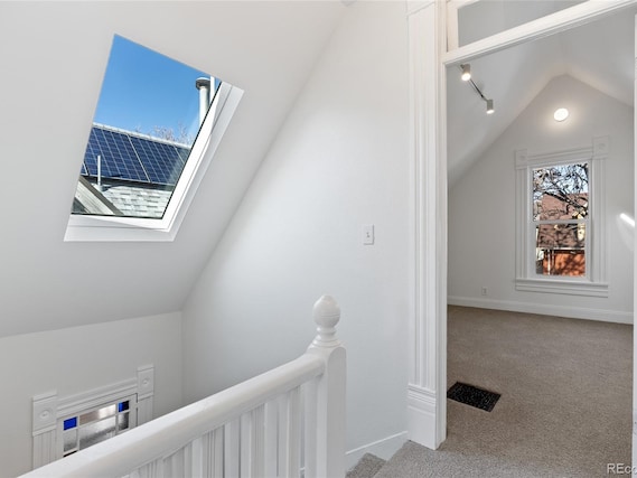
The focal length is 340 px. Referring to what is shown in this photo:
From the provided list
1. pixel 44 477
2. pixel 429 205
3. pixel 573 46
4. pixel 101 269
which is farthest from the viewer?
pixel 573 46

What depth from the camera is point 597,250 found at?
415cm

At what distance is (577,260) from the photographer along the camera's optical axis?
14.4 ft

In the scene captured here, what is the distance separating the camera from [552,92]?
14.3 feet

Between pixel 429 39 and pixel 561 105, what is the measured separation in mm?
3708

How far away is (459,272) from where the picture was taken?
524 cm

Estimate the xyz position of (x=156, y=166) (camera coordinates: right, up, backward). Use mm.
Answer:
(-1109, 498, -2369)

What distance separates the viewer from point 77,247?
2.22m

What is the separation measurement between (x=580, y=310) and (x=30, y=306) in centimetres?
553

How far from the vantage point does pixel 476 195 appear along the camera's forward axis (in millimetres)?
5043

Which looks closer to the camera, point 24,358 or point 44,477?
point 44,477

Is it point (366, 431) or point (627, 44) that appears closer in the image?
point (366, 431)

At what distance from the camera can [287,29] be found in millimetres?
2019

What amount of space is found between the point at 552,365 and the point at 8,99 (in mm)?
3852

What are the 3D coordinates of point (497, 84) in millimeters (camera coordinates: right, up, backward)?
(1854, 1598, -3550)

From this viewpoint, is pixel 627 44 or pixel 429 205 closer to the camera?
pixel 429 205

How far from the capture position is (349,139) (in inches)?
80.0

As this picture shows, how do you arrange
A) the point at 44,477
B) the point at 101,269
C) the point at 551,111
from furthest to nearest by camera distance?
the point at 551,111
the point at 101,269
the point at 44,477

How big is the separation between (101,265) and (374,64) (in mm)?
2232

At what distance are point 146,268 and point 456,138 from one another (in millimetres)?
3366

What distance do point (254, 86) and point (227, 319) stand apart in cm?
184

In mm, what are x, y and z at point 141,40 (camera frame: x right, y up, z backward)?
(-870, 976, -1706)

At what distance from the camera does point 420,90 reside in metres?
1.71
